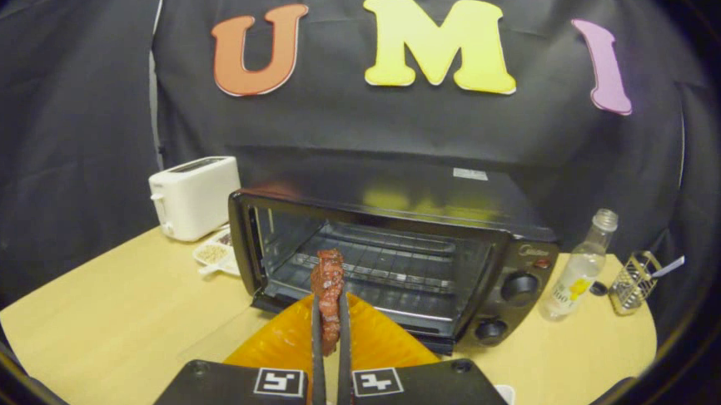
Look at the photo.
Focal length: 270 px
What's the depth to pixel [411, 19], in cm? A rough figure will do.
49 cm

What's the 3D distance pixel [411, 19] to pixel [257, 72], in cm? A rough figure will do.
43 cm

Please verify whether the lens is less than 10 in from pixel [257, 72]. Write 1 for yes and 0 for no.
0

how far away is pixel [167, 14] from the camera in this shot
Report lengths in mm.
446 mm

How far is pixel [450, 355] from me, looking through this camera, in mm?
255 mm

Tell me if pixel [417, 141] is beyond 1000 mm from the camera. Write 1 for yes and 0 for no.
0

